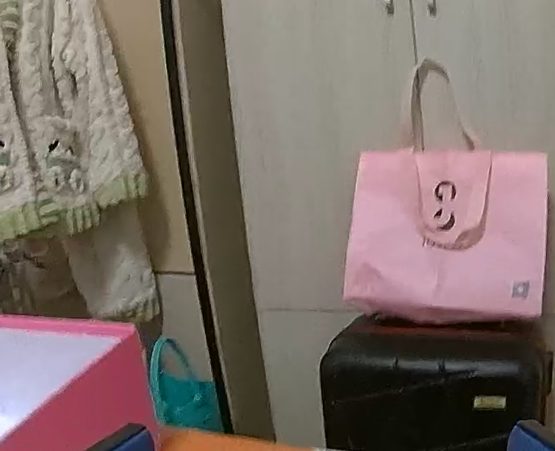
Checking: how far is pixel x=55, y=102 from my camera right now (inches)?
45.4

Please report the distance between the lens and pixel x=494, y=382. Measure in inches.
32.0

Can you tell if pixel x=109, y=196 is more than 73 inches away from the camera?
no

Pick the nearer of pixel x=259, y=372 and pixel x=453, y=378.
pixel x=453, y=378

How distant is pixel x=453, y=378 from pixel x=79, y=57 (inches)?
36.9

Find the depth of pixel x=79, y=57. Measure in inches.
45.7

